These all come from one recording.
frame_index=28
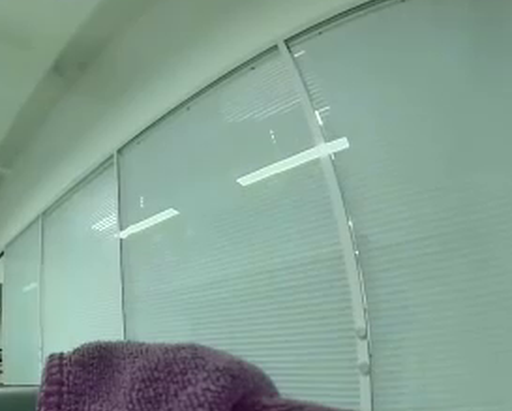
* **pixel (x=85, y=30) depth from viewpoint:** 2.0 m
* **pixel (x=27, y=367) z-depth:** 1.7 m
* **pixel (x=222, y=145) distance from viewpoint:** 1.4 m
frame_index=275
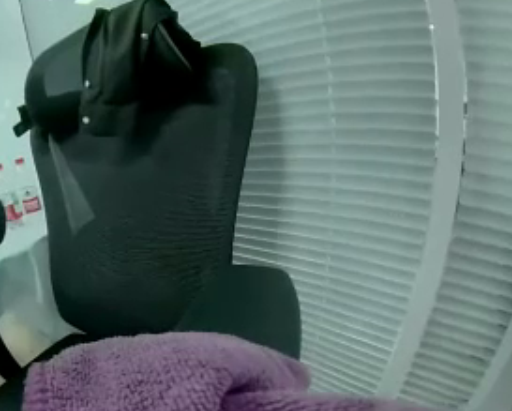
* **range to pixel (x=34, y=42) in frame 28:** 1.8 m
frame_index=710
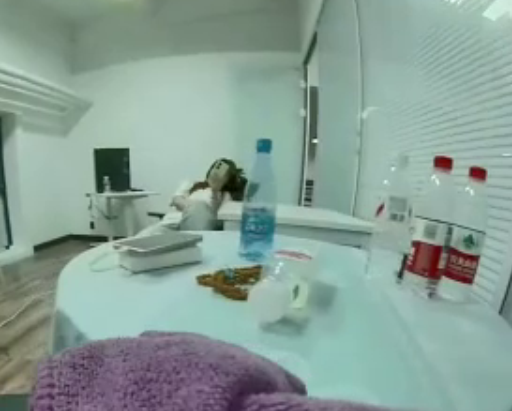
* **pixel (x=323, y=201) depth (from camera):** 2.4 m
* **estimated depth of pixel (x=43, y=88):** 2.8 m
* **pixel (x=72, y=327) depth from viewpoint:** 0.2 m
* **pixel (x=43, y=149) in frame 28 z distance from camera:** 2.4 m
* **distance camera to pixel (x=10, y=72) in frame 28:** 1.9 m
